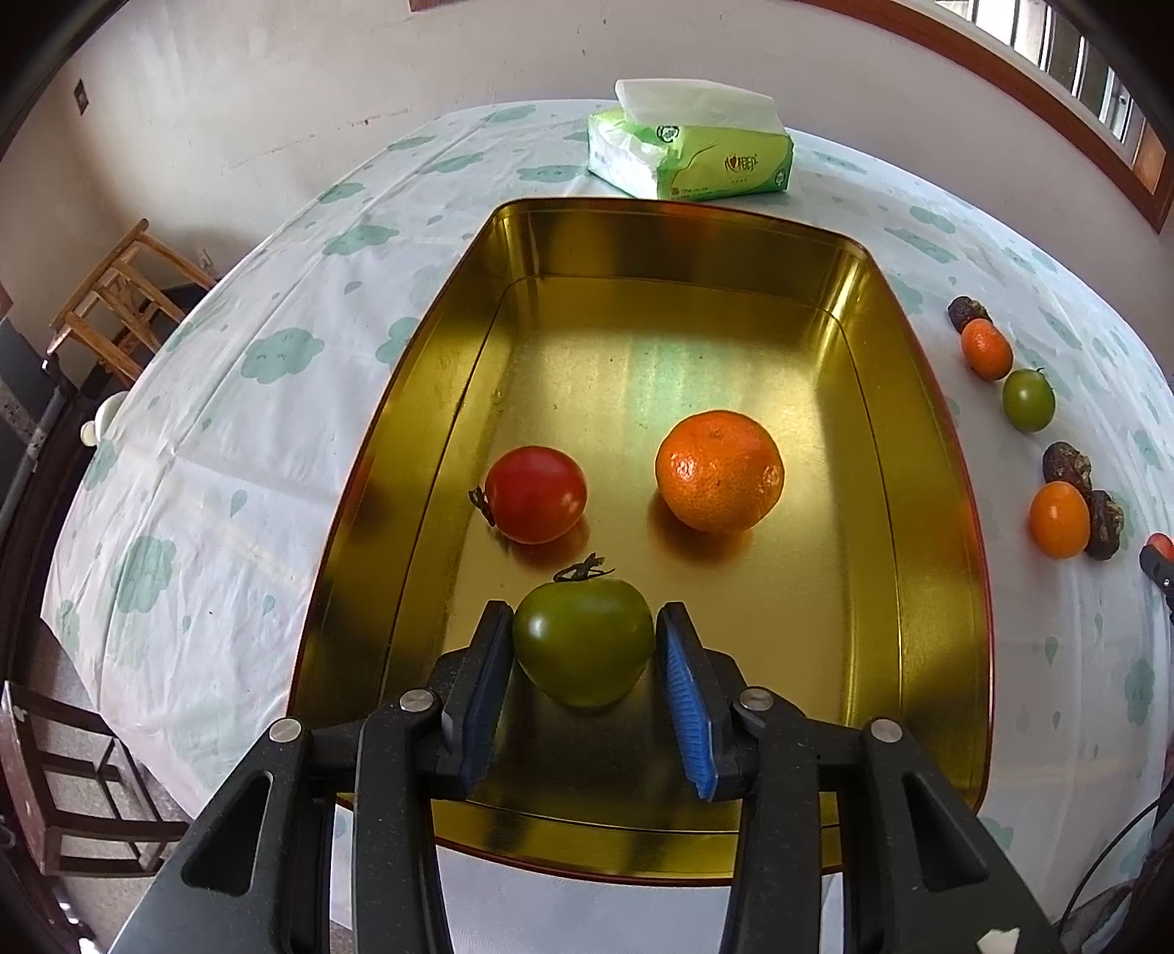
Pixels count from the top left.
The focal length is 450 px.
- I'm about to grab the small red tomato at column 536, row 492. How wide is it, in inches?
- 1.2 in.
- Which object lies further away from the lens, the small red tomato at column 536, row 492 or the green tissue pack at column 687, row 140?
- The green tissue pack.
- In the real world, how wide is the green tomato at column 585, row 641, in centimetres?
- 3.5 cm.
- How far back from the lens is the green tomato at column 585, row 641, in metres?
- 0.104 m.
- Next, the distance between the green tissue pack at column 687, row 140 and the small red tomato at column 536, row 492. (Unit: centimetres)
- 25.6 cm.
